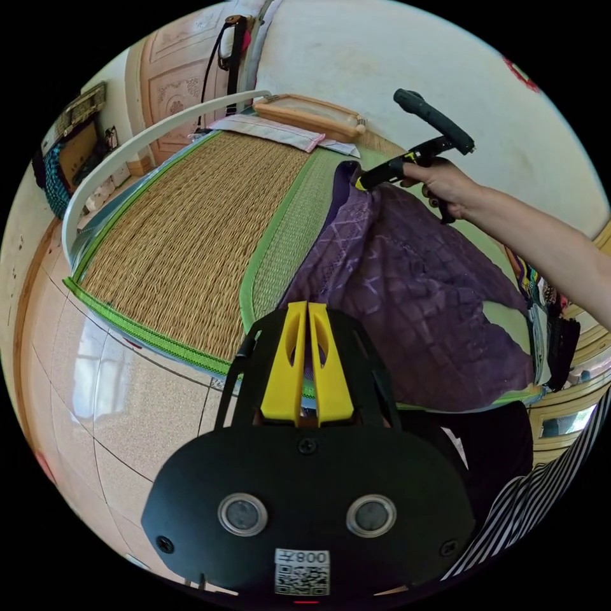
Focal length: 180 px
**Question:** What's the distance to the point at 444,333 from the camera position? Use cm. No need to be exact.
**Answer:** 29 cm.

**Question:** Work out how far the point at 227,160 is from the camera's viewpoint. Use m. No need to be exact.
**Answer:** 0.34 m.

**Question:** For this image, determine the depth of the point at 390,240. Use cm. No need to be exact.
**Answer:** 33 cm.

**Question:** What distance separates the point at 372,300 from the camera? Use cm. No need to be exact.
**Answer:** 27 cm.

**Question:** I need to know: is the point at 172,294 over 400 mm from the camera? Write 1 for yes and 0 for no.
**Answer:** 0

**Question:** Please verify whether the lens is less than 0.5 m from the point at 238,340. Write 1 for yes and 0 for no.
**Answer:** 1

